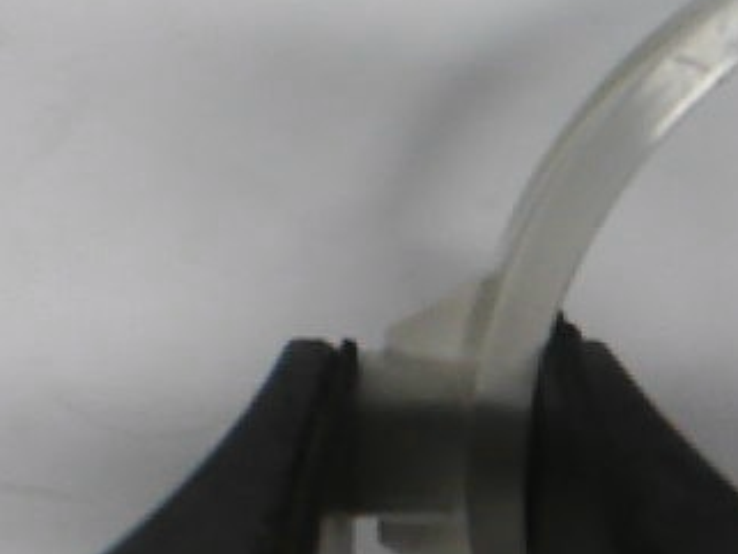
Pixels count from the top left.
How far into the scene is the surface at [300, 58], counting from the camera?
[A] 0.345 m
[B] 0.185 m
B
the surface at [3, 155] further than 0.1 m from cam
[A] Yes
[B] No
A
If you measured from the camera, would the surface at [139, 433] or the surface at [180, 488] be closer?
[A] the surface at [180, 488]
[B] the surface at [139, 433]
A
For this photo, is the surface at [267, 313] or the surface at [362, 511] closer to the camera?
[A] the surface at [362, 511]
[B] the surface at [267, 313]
A
